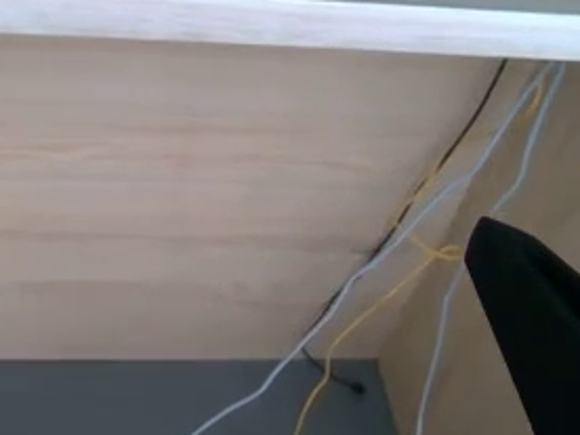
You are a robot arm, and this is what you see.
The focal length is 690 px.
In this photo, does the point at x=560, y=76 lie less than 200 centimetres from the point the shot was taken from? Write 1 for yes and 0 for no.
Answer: 1
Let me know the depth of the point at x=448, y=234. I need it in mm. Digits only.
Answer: 1086
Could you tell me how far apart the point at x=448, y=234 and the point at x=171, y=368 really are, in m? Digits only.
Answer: 0.507
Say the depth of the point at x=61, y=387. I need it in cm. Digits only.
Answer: 113.0
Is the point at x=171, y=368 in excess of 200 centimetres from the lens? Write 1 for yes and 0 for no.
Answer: 0
